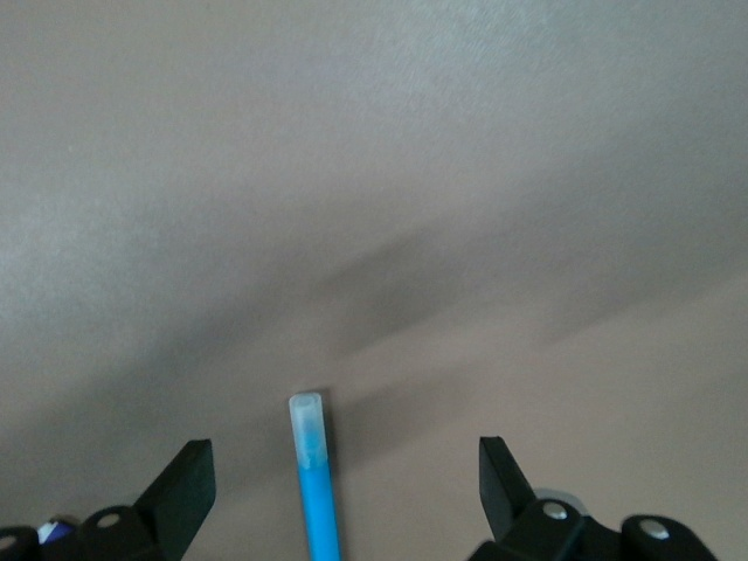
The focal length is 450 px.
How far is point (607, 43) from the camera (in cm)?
18.4
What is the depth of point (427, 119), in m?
0.189
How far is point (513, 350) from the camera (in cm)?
22.3
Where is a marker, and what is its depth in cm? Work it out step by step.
Position in the image: (316, 479)
Opposite edges: (299, 479), (331, 475)
Size in the image = sqrt((331 - 299)**2 + (479 - 475)**2) = 32 px
True size ~ 1.6 cm
Depth = focal length * true size / size in the image = 450 * 1.6 / 32 = 22.5 cm
